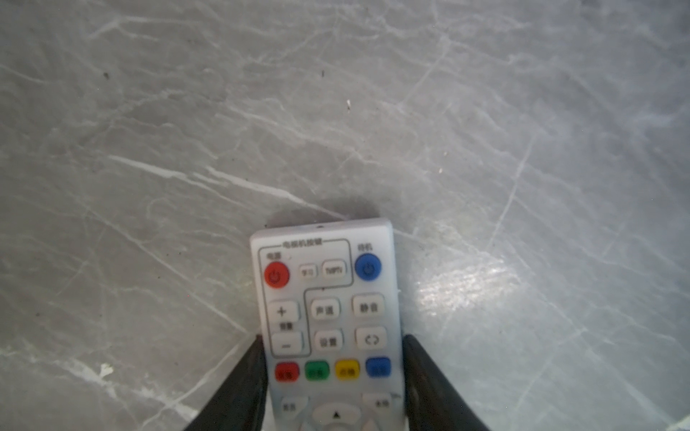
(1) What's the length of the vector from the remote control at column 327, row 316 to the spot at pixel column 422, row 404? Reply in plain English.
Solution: Roughly 3.9 centimeters.
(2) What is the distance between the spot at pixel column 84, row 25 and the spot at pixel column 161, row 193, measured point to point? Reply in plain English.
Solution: About 6.4 centimeters.
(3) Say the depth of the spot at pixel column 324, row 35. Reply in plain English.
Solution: It's roughly 8.6 centimeters from the lens.
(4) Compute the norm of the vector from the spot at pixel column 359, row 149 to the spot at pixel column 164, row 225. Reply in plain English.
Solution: They're about 8.4 centimeters apart.
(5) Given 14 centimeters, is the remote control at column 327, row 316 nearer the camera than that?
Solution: Yes
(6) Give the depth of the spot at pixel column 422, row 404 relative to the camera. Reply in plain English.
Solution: About 7.6 centimeters.
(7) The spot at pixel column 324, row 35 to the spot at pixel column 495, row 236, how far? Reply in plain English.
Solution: Roughly 9.3 centimeters.
